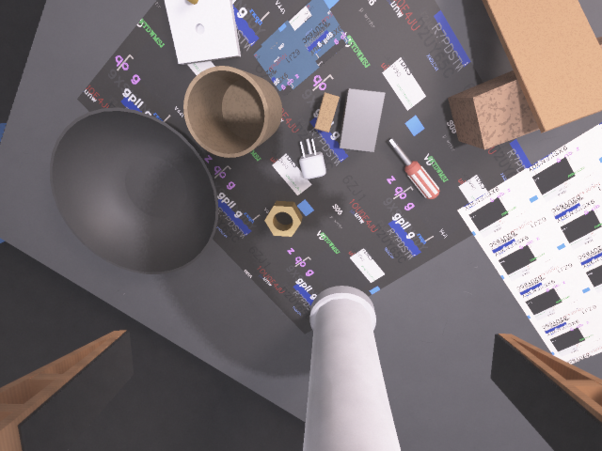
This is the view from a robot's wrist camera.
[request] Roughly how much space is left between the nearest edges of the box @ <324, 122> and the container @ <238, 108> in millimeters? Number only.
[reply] 39
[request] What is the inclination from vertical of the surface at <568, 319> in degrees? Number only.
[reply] 90
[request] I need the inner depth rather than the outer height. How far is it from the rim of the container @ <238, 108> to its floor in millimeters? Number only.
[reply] 88
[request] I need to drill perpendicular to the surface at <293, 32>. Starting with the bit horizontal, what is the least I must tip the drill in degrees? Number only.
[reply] 90
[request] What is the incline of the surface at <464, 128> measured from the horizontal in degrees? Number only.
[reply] 90
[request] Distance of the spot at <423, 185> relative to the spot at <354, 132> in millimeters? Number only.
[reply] 102
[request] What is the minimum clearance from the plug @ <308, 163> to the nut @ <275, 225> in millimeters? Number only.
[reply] 37
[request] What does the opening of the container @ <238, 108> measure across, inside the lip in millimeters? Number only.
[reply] 67
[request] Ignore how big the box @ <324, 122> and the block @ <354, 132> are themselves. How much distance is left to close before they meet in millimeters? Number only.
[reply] 8
